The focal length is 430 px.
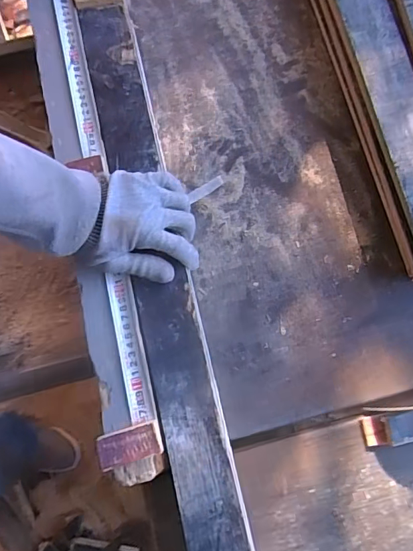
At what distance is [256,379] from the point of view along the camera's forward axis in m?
0.531

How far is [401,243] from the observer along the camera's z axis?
509 millimetres

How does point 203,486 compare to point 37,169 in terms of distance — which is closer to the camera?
point 37,169

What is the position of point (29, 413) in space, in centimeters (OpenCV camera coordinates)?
(-46.4, 35.9, 123.7)

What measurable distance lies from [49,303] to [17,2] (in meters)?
1.195

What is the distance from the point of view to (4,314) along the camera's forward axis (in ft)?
2.109

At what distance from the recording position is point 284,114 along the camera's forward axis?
1.843 ft

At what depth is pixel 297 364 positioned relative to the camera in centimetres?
52.9

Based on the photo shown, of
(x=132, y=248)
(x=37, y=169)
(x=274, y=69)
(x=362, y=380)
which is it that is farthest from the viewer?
(x=274, y=69)

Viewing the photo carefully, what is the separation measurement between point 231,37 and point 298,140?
179 millimetres

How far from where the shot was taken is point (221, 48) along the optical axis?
1.898 ft

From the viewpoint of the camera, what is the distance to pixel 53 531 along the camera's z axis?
1.199m

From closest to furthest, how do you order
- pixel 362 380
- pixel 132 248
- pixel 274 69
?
pixel 132 248
pixel 362 380
pixel 274 69

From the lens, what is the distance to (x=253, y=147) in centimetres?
56.0

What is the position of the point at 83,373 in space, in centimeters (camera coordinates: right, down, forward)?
(-16.5, 12.9, 62.0)

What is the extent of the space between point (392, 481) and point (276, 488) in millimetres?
133

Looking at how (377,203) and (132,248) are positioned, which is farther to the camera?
(377,203)

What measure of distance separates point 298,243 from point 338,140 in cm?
15.0

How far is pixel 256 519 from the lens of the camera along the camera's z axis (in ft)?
1.699

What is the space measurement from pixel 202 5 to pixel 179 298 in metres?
0.421

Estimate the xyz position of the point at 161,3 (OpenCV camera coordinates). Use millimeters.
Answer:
(-65, -390, 593)

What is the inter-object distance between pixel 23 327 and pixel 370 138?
0.526 metres

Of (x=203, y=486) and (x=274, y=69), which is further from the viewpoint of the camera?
(x=274, y=69)
